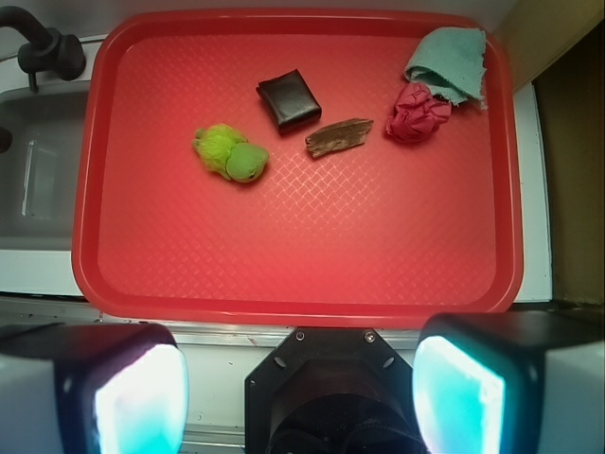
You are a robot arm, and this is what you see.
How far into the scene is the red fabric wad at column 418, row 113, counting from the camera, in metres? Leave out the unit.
0.270
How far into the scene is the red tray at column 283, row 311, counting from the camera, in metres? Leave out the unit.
0.273
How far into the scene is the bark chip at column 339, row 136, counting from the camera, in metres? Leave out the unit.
0.292
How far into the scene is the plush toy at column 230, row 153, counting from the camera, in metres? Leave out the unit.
0.271
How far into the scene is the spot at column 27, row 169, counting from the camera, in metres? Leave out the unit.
0.305
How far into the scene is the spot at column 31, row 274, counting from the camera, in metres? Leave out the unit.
0.295
